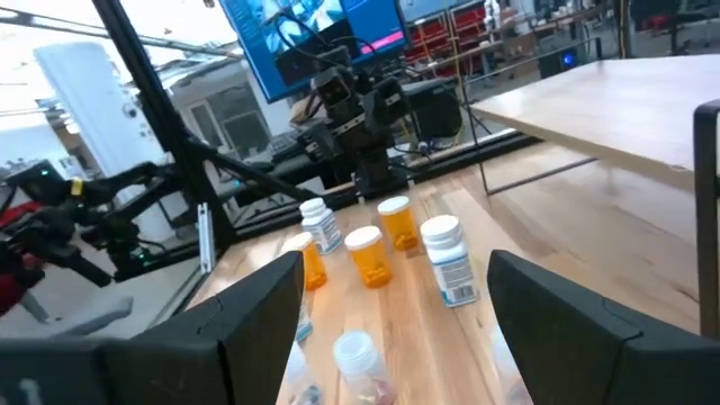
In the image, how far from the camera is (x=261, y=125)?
345.0 centimetres

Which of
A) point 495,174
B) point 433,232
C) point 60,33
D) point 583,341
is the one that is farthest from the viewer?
point 60,33

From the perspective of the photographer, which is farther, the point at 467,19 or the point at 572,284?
the point at 467,19

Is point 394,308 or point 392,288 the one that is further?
point 392,288

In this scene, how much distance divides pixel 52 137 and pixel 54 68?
2.663 ft

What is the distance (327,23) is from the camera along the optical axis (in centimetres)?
106.0

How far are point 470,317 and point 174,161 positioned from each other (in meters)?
0.649

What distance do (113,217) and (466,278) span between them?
31.11 inches

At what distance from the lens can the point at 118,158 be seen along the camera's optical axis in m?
2.674

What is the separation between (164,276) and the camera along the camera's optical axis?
77.8 centimetres

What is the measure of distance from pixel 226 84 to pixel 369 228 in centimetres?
334.5

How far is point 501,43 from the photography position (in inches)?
134.63

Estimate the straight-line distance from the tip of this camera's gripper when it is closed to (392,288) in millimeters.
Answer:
341

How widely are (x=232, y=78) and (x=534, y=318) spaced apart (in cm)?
367.0

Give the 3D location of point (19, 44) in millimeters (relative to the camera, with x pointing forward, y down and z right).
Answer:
(2842, -1264, -2659)

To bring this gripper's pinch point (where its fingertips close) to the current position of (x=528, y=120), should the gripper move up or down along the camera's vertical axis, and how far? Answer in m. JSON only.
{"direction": "up", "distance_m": 0.103}

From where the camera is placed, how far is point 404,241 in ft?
1.686

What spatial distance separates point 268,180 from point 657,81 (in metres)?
0.697

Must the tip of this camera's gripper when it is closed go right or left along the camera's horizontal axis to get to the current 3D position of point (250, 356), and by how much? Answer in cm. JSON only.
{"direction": "left", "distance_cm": 3.1}

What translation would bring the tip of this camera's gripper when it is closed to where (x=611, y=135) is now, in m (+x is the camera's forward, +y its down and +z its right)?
(0.145, -0.068, 0.164)

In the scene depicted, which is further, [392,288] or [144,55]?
[144,55]

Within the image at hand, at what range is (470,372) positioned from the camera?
293 millimetres

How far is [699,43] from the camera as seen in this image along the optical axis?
2720mm

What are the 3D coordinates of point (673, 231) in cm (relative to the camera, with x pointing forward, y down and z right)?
(36.1, 2.4, 30.9)

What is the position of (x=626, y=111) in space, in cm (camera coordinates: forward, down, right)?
(28.6, -7.4, 20.7)

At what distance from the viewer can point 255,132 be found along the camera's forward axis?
3467 millimetres

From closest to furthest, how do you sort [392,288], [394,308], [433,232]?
[433,232] → [394,308] → [392,288]
